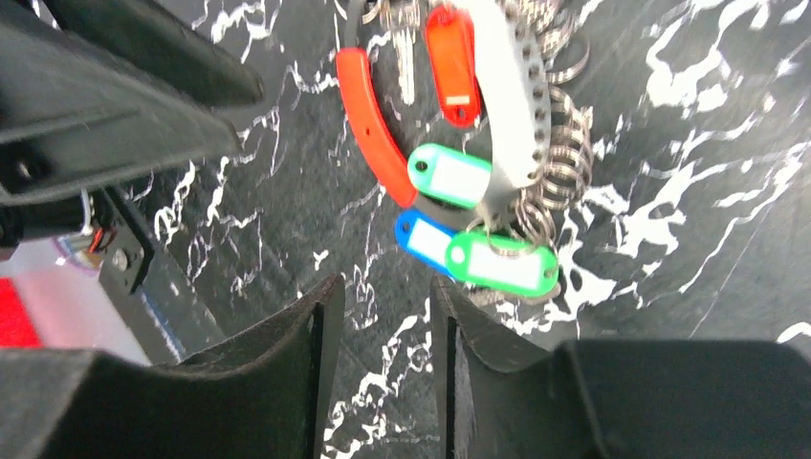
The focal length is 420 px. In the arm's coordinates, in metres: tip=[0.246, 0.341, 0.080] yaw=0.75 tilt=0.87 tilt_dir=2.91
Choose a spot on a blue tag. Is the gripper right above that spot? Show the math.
Blue tag: at (424, 236)
Spot straight below the gripper: (443, 256)
Error right in the image ~ -0.017 m
Error up in the image ~ 0.005 m
Image right, in the arm's axes = (cos(yaw), sin(yaw)) = (cos(0.75), sin(0.75)) = (0.732, 0.682)
Image up, in the arm's axes = (-sin(yaw), cos(yaw)) = (-0.682, 0.732)
Move = error right * image right + error up * image up = -0.017 * (0.732, 0.682) + 0.005 * (-0.682, 0.732) = (-0.016, -0.008) m
New position = tip + move = (0.246, 0.341) + (-0.016, -0.008) = (0.230, 0.333) m
Distance to move = sqrt((-0.016)**2 + (-0.008)**2) = 0.018 m
Lined up (within 0.02 m)? 0.018 < 0.02, so yes
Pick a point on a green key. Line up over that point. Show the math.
Green key: at (449, 174)
Spot straight below the gripper: (443, 256)
Error right in the image ~ 0.000 m
Error up in the image ~ 0.037 m
Image right, in the arm's axes = (cos(yaw), sin(yaw)) = (cos(0.75), sin(0.75)) = (0.732, 0.682)
Image up, in the arm's axes = (-sin(yaw), cos(yaw)) = (-0.682, 0.732)
Move = error right * image right + error up * image up = 0.000 * (0.732, 0.682) + 0.037 * (-0.682, 0.732) = (-0.025, 0.027) m
New position = tip + move = (0.246, 0.341) + (-0.025, 0.027) = (0.221, 0.368) m
Distance to move = sqrt((-0.025)**2 + 0.027**2) = 0.037 m
Lined up already (within 0.02 m)? 0.037 >= 0.02, so no
